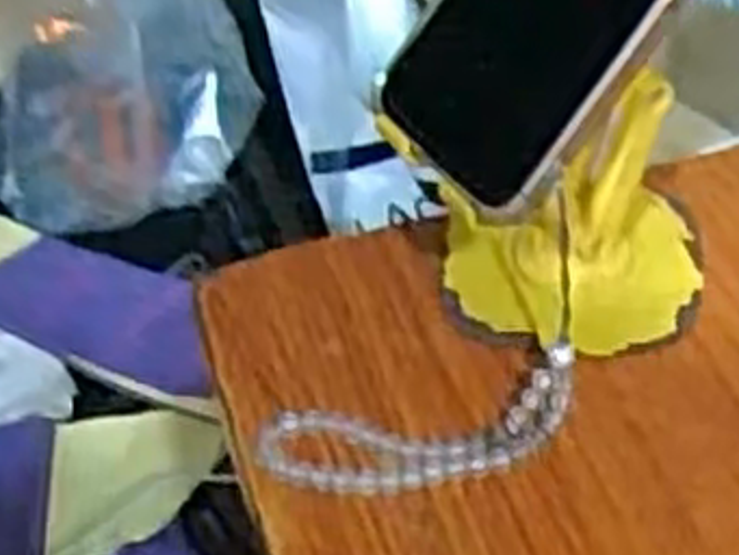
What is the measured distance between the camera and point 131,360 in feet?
3.11

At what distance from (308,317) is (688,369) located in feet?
0.42

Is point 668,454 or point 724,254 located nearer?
point 668,454

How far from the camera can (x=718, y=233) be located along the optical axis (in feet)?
1.76

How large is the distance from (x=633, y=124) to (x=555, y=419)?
0.10m

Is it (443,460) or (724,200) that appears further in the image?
(724,200)

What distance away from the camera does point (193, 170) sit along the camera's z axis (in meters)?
1.05

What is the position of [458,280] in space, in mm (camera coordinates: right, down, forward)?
(31, 1, 523)

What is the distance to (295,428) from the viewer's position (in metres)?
0.47

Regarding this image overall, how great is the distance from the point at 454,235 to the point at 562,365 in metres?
0.09

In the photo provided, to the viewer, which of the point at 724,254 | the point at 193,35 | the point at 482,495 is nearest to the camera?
the point at 482,495

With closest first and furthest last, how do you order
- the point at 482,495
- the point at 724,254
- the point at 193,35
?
the point at 482,495 → the point at 724,254 → the point at 193,35

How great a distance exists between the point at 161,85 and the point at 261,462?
0.65 metres

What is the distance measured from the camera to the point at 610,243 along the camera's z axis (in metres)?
0.51

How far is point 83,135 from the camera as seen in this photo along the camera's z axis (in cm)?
111.5

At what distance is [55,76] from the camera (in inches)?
43.49

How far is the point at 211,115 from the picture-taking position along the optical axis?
1076mm

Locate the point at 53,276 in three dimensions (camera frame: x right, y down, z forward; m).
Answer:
(-0.204, -0.002, 1.028)

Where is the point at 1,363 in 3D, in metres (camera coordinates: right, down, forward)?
(-0.219, 0.051, 0.954)

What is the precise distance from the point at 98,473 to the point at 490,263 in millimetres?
450

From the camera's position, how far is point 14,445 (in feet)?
3.03
